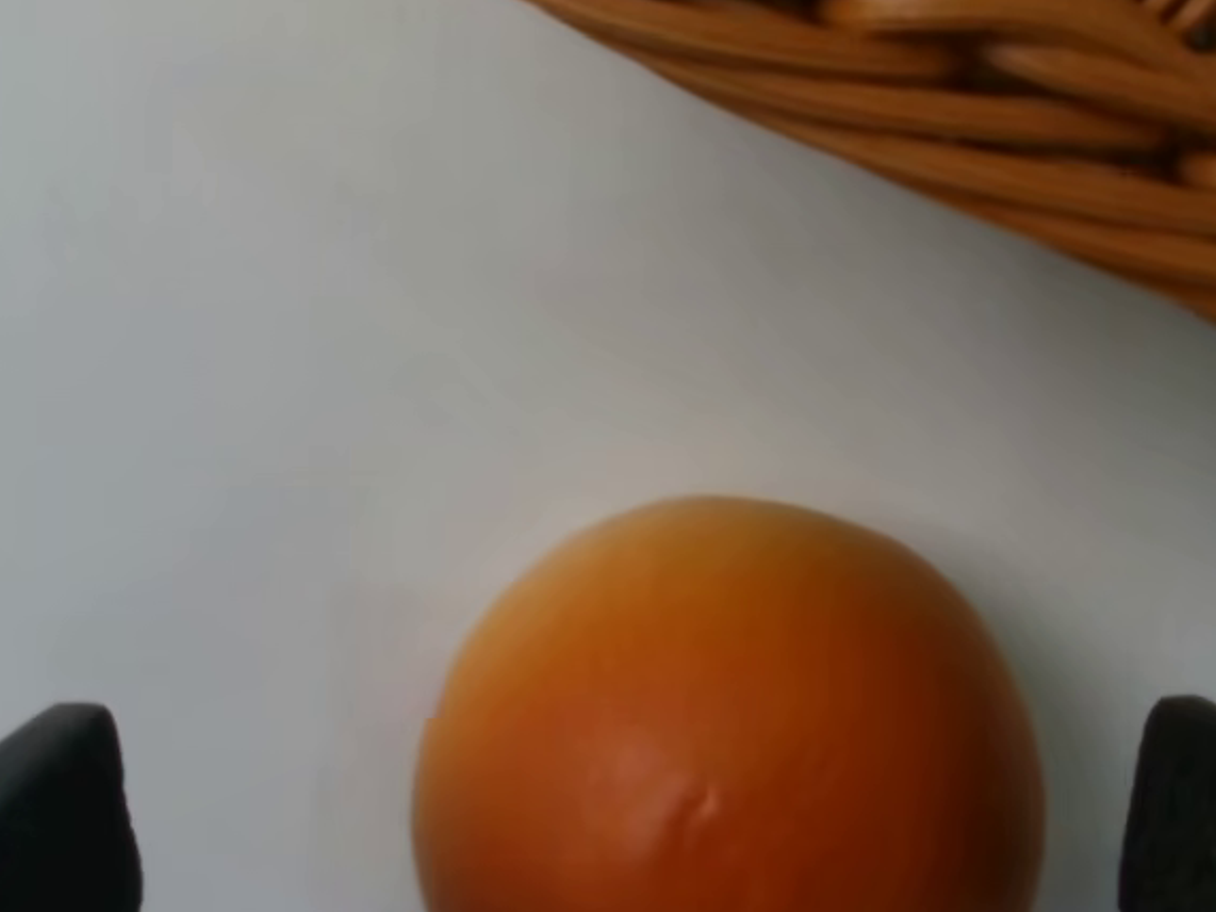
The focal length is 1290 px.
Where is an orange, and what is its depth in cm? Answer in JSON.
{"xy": [731, 714], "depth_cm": 12.3}
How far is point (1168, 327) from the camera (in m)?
0.155
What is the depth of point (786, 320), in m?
0.156
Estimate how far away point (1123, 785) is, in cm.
16.5
